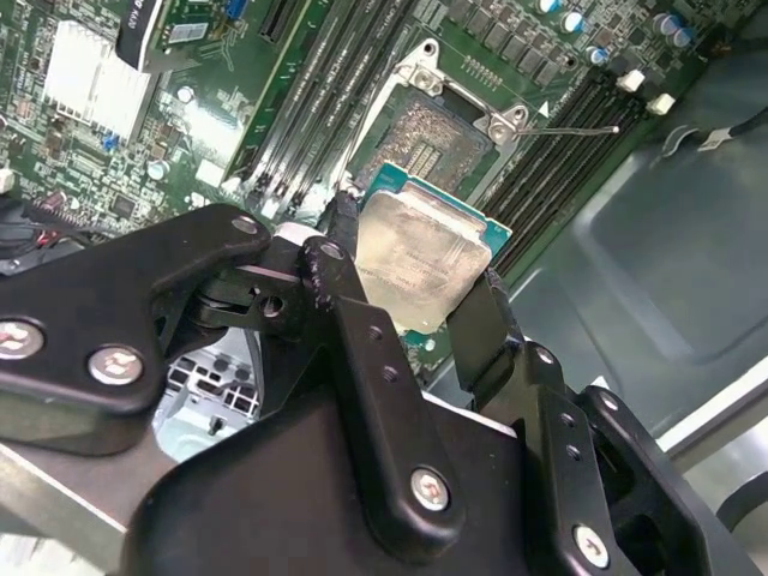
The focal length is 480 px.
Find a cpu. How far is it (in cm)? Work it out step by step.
Pixel: (420, 258)
Edge pixels: (359, 222), (470, 287)
Size in pixels = √((470 − 359)² + (287 − 222)²) = 129 px
True size ≈ 4.1 cm
Distance = focal length × true size ÷ size in pixels = 480 × 4.1 ÷ 129 = 15.3 cm
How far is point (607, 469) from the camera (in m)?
0.102
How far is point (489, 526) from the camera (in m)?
0.069
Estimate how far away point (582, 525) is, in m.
0.069
